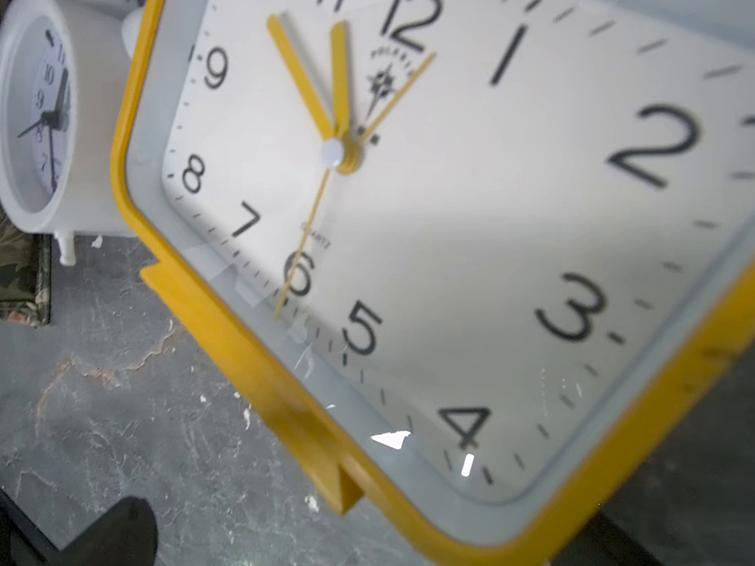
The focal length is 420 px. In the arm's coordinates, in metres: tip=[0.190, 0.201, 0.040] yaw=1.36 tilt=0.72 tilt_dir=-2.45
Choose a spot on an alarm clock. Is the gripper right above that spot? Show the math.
Alarm clock: pixel (502, 148)
Where the gripper would land: (352, 516)
Offset right in the image: about 0.029 m
Offset up in the image: about 0.074 m
Image right, in the arm's axes = (cos(yaw), sin(yaw)) = (cos(1.36), sin(1.36)) = (0.209, 0.978)
Image up, in the arm's axes = (-sin(yaw), cos(yaw)) = (-0.978, 0.209)
Move = offset right * image right + offset up * image up = 0.029 * (0.209, 0.978) + 0.074 * (-0.978, 0.209) = (-0.066, 0.044) m
New position = tip + move = (0.190, 0.201) + (-0.066, 0.044) = (0.124, 0.245) m
Length of the move = sqrt((-0.066)^2 + 0.044^2) = 0.079 m
Lined up (within 0.02 m)? 0.079 >= 0.02, so no
